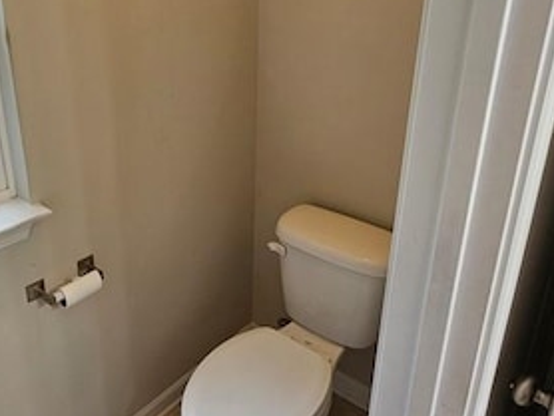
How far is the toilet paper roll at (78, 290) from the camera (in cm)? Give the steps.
Edge pixels: (54, 304), (102, 274)
True size ≈ 14.1 cm
Size in the image = √((102 − 54)² + (304 − 274)²) = 57 px
Focal length ≈ 530 px
Depth = focal length × true size / size in the image = 530 × 14.1 / 57 = 131.1 cm
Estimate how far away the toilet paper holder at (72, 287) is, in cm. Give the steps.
Edge pixels: (30, 303), (102, 269)
True size ≈ 19.6 cm
Size in the image = √((102 − 30)² + (303 − 269)²) = 80 px
Depth = focal length × true size / size in the image = 530 × 19.6 / 80 = 129.8 cm
